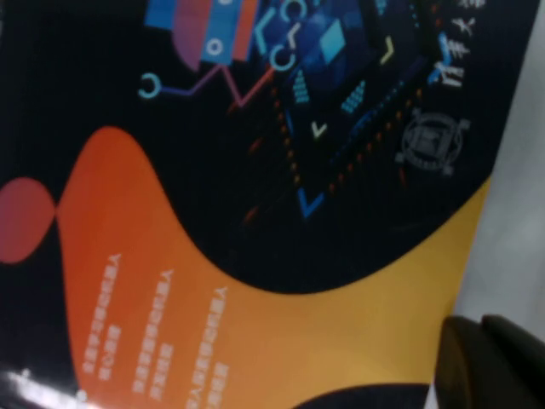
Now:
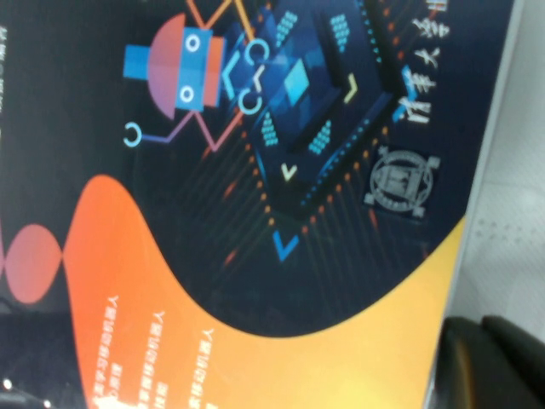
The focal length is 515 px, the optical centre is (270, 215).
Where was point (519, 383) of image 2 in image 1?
on the gripper
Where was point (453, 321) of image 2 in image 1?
on the gripper
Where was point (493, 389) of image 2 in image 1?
on the gripper
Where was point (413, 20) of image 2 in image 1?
out of view
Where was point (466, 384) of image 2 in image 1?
on the gripper
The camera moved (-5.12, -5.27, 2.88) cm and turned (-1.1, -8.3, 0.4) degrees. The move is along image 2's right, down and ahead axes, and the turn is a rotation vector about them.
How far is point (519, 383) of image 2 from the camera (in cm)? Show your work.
Match in image 1: it moves with the camera, so can't triangulate
Estimated depth ≈ 8.6 cm
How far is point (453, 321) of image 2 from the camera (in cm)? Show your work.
Match in image 1: it moves with the camera, so can't triangulate
Estimated depth ≈ 11.2 cm
